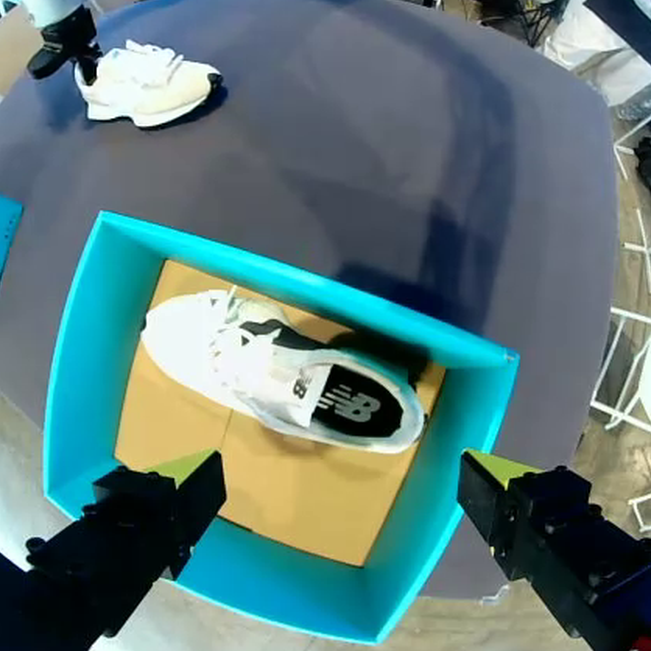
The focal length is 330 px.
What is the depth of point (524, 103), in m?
0.387
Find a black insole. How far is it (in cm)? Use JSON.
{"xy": [357, 407], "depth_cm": 30.5}
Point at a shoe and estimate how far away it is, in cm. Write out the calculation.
Location: (229, 346)
Edges: (260, 420), (303, 335)
Size in the image = sqrt((303 - 260)^2 + (420 - 335)^2) = 95 px
Actual size ≈ 8.0 cm
Distance from the camera = focal length * actual size / size in the image = 330 * 8.0 / 95 = 27.8 cm
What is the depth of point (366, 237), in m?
0.367
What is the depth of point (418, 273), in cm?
36.5
